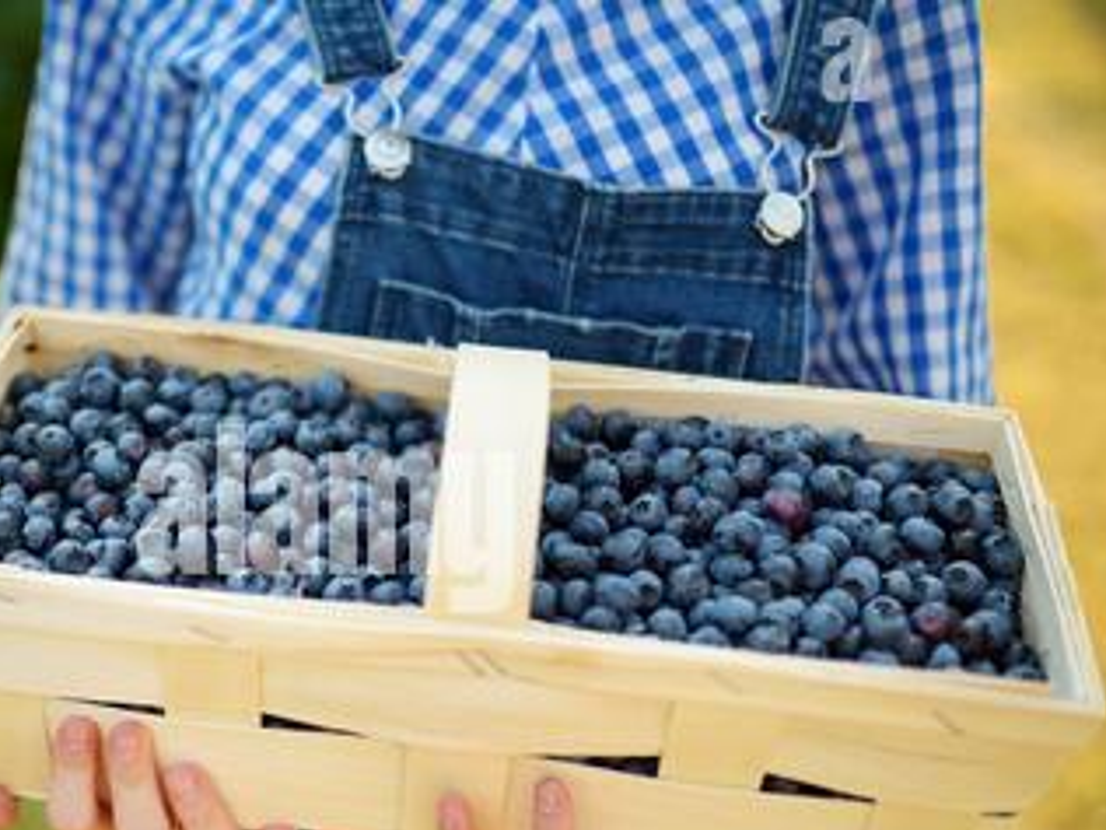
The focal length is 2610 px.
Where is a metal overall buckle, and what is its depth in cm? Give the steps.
Pixel: (785, 201)
Edges: (778, 243), (785, 134)
Apparent size = √((785 - 778)² + (243 - 134)²) = 109 px
True size ≈ 3.8 cm
Distance = focal length × true size / apparent size = 2610 × 3.8 / 109 = 91.0 cm
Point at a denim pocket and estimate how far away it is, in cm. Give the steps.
Pixel: (558, 334)
Edges: (376, 309), (747, 358)
Apparent size = √((747 - 376)² + (358 - 309)²) = 374 px
True size ≈ 13.5 cm
Distance = focal length × true size / apparent size = 2610 × 13.5 / 374 = 94.2 cm
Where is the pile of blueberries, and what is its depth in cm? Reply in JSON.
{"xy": [596, 534], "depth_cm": 86.1}
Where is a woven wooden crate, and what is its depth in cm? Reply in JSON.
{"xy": [488, 649], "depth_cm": 81.7}
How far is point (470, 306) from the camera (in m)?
0.951
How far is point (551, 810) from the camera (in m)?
0.857
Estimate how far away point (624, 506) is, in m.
0.877
